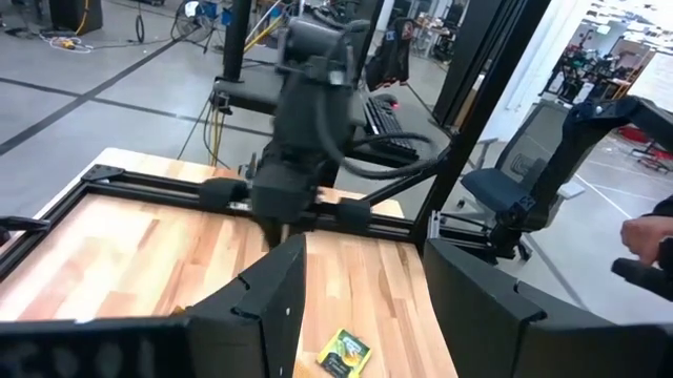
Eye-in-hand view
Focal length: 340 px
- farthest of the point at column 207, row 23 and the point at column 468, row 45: The point at column 207, row 23
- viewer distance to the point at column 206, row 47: 4.45 m
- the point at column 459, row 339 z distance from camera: 0.08 m
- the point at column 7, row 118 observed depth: 2.21 m
